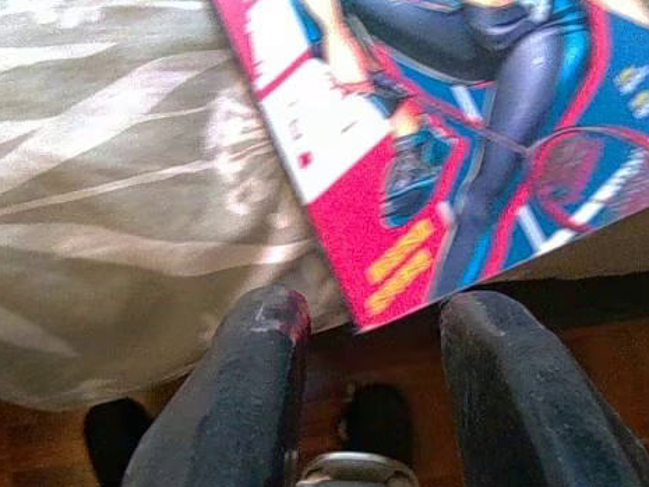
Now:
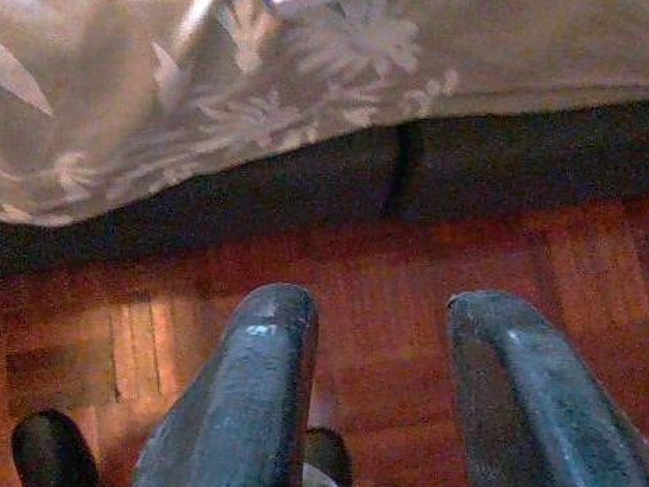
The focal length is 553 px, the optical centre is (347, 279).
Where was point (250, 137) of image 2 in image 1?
hidden
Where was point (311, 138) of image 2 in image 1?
hidden
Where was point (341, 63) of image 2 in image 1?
hidden
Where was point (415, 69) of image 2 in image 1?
hidden
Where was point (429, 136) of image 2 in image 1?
hidden
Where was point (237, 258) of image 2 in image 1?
hidden
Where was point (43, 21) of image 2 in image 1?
[75, 296]
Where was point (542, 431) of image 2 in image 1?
on the gripper
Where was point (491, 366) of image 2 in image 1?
on the gripper
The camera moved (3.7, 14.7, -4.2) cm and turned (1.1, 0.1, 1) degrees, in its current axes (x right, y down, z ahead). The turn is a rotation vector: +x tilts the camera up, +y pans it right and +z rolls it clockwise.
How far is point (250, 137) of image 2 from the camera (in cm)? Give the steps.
Same point in image 1: hidden, so can't triangulate
Depth by eye ≈ 41.4 cm
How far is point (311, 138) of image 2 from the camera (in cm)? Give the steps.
Same point in image 1: hidden, so can't triangulate
Depth by eye ≈ 43.8 cm
